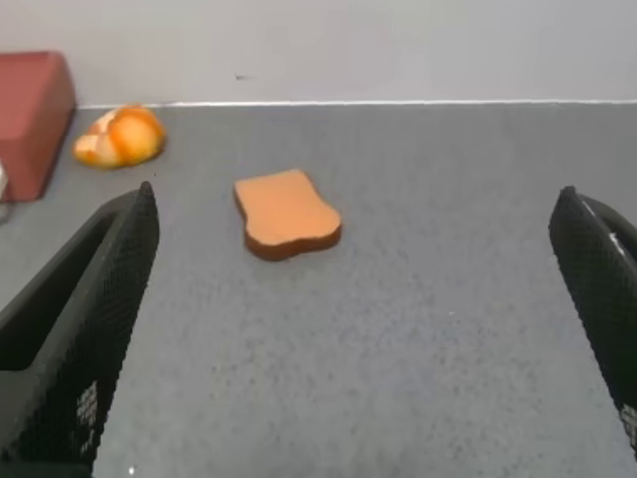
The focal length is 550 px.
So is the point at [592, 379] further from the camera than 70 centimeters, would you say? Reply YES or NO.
NO
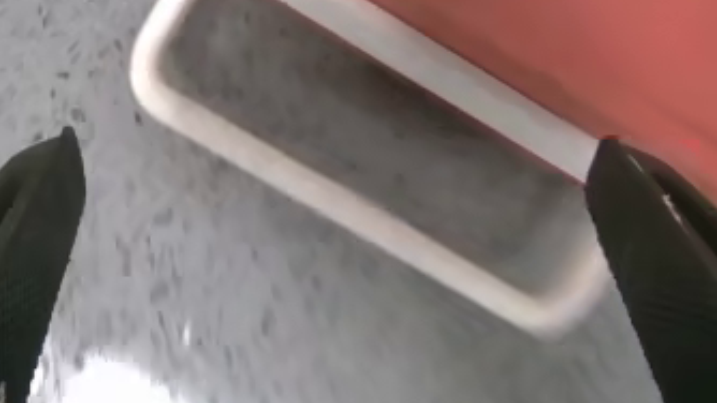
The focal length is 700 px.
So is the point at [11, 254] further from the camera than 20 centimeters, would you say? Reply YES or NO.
NO
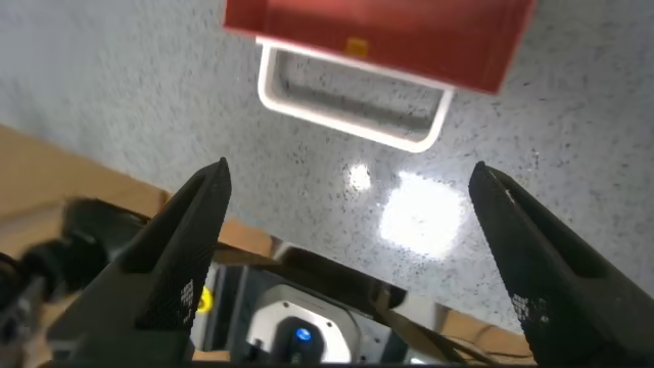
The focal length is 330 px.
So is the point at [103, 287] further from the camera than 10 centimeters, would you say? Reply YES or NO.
NO
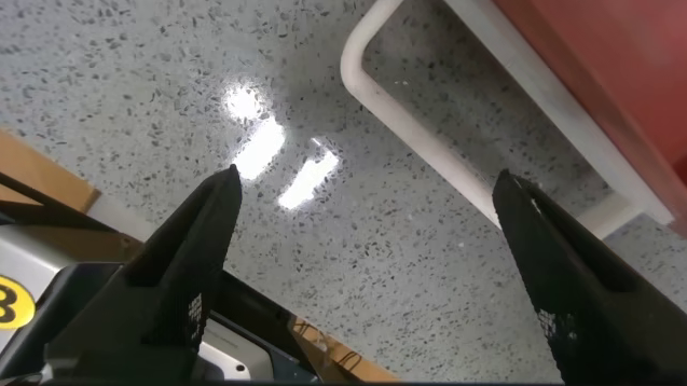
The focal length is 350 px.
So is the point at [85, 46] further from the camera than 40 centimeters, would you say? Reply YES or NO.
NO
